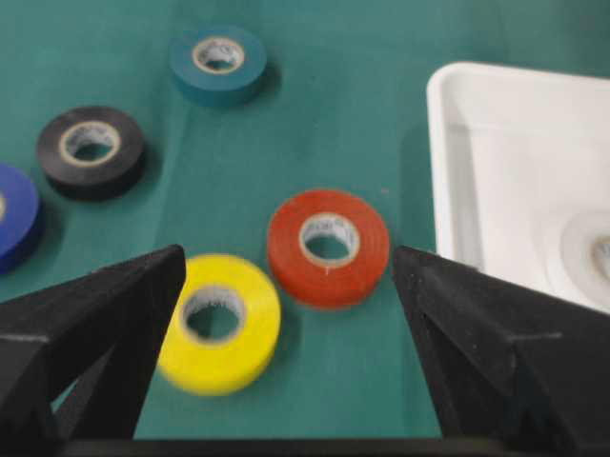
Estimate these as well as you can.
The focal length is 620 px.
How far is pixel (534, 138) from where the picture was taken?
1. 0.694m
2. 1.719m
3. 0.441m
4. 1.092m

3

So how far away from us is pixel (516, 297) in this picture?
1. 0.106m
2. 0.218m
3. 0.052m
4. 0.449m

1

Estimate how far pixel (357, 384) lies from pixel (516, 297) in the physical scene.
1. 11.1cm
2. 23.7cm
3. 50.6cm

2

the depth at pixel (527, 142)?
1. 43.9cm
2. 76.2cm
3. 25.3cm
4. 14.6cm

1

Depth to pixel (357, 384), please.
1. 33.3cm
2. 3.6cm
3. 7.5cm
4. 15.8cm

1

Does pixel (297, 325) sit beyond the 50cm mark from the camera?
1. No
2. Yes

1

